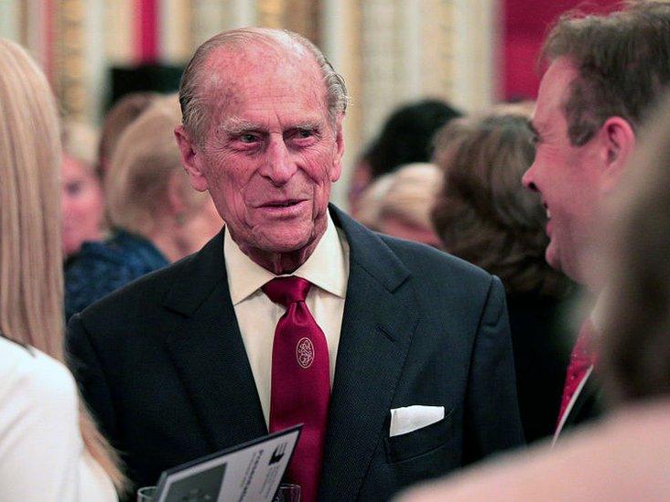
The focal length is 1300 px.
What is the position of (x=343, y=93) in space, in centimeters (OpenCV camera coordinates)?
(2, -30, 244)

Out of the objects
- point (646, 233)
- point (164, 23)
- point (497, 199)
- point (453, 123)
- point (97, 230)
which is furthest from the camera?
point (164, 23)

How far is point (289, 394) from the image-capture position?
2.27 m

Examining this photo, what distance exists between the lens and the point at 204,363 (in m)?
2.35

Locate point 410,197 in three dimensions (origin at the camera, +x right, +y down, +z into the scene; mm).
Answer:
(251, -176, 4325)

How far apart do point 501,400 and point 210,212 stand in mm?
1910

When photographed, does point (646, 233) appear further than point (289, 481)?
No

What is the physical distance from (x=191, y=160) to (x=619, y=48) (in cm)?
82

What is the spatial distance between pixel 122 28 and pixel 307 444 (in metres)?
6.05

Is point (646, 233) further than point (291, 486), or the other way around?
point (291, 486)

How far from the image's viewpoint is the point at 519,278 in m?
3.11

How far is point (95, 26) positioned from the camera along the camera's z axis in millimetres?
7749

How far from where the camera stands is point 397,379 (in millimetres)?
2340

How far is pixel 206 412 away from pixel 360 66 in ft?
23.0

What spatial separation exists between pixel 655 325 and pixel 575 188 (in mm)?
1439

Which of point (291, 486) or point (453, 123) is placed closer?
point (291, 486)

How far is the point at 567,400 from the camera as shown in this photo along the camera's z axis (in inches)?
96.4

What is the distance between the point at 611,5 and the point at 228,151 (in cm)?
79

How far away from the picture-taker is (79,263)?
12.4 ft

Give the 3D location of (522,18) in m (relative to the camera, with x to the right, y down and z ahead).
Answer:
(1.49, -1.85, 10.37)

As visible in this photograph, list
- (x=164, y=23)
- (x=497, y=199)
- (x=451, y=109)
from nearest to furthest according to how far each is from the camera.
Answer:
1. (x=497, y=199)
2. (x=451, y=109)
3. (x=164, y=23)

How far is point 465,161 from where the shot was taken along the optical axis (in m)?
3.35

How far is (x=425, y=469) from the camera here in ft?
7.51
